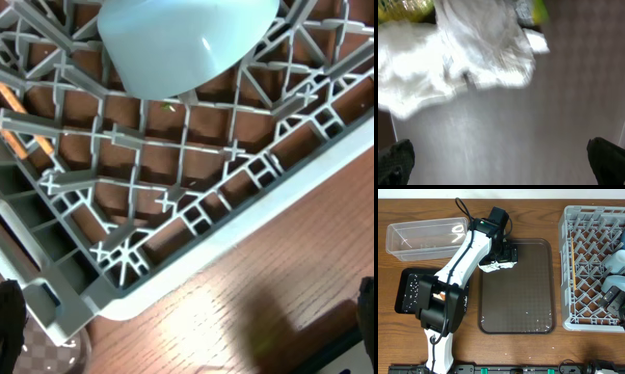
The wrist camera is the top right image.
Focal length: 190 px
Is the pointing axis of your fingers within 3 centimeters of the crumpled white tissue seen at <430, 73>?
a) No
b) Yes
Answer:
a
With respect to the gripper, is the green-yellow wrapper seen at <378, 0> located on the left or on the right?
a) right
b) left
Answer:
b
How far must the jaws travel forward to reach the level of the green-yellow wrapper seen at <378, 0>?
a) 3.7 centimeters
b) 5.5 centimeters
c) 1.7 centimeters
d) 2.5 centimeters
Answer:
b
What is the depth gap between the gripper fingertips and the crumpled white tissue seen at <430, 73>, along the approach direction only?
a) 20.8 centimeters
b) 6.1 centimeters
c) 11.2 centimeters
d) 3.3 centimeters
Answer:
b
